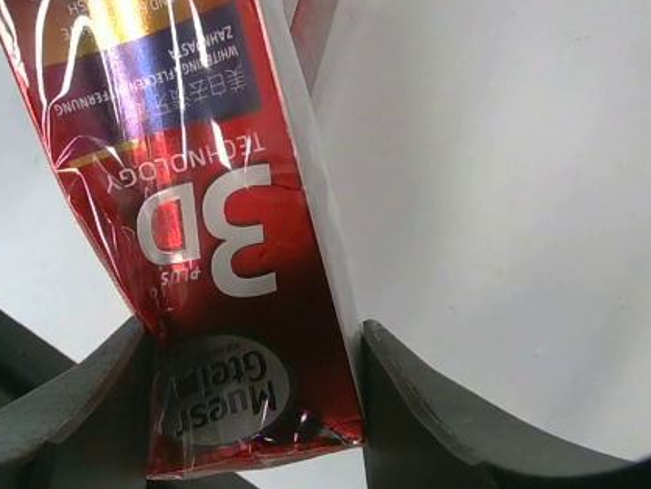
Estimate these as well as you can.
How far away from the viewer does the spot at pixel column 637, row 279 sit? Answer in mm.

303 millimetres.

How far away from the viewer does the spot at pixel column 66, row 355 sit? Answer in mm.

360 millimetres.

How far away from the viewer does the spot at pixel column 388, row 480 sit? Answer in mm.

117 millimetres.

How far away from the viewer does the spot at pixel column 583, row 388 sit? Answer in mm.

300 millimetres.

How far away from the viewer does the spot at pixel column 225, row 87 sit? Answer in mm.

115 millimetres.

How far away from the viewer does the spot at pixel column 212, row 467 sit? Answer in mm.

126 millimetres.

